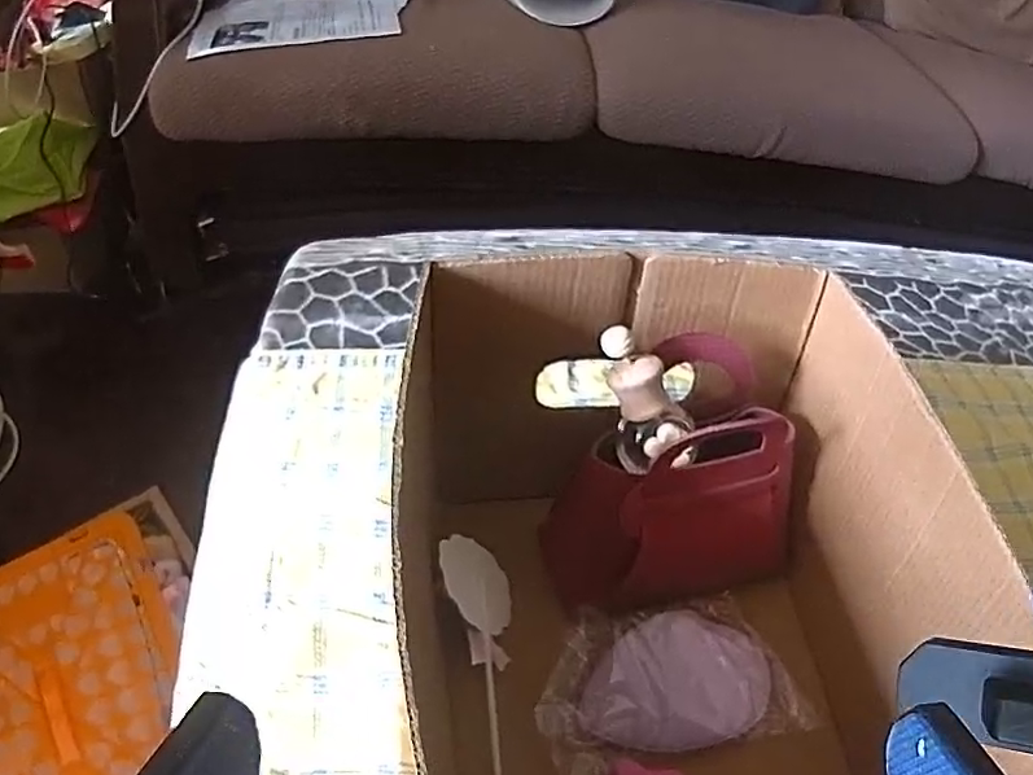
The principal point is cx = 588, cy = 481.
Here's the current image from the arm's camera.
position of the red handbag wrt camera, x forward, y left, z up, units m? (0.337, -0.022, -0.031)
